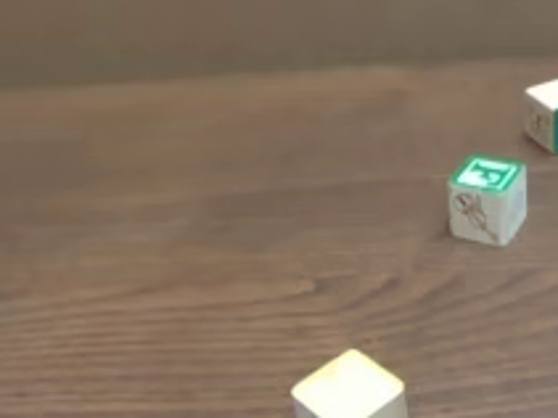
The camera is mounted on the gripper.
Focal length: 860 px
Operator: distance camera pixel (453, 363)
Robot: 347 mm
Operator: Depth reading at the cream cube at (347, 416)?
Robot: 293 mm
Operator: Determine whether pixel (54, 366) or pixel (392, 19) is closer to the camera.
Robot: pixel (54, 366)
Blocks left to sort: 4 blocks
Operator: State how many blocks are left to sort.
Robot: There are 4 blocks left to sort.
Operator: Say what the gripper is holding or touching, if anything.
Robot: No gripper is visible in the photo, and nothing can be seen being held or touched.
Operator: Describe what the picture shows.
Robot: The picture shows a brown wooden surface with three pale blocks on it, one cut off at the bottom edge, one with green markings on the right, and one partly visible at the right edge.
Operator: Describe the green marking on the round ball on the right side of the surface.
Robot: The object on the right with the green marking is a cube rather than a ball, and its top face has a green border with a green shape inside.
